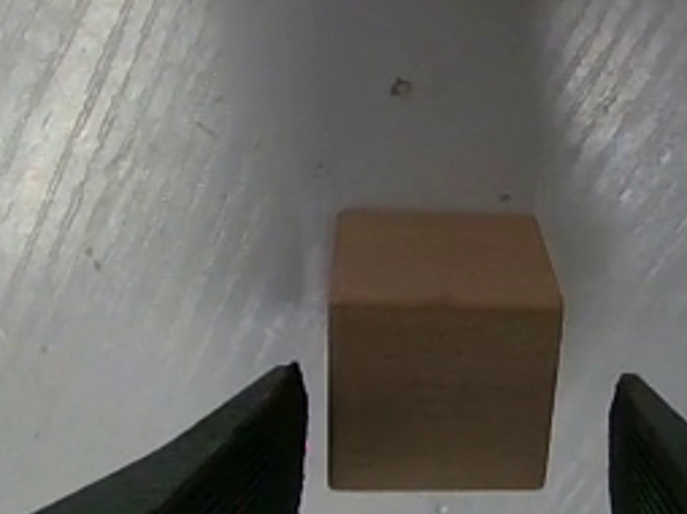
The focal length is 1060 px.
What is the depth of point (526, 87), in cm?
15.2
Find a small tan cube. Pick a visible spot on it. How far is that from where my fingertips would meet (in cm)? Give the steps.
Where the fingertips would meet: at (451, 390), depth ≈ 14.9 cm
Small tan cube: at (439, 317), depth ≈ 13.0 cm
Forward = object depth - fingertip depth = 13.0 - 14.9 = -1.9 cm
Right of the fingertips ≈ -0.1 cm
Down from the fingertips ≈ -1.1 cm
Distance = √(forward² + right² + down²) = √((-1.9)² + (-0.1)² + (-1.1)²) = 2.2 cm
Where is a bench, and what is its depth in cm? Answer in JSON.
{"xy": [41, 14], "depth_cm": 14.1}
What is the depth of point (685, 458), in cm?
10.8
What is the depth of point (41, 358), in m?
0.164
